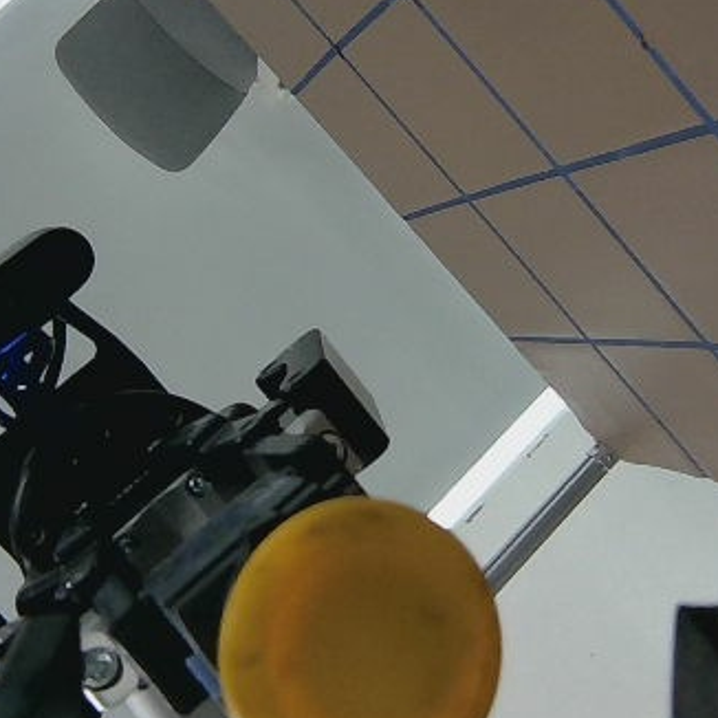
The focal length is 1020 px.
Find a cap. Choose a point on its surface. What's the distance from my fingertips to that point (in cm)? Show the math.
Where the fingertips would meet: at (370, 639), depth: about 16.0 cm
Cap: at (362, 628), depth: about 13.3 cm
Ahead = object depth - fingertip depth = 13.3 - 16.0 = -2.7 cm
Right of the fingertips: about -0.3 cm
Down from the fingertips: about -1.1 cm
Distance = sqrt(ahead^2 + right^2 + down^2) = sqrt((-2.7)^2 + (-0.3)^2 + (-1.1)^2) = 2.9 cm
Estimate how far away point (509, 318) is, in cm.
143.7
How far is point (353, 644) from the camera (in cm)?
13.3
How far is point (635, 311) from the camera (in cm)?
112.5
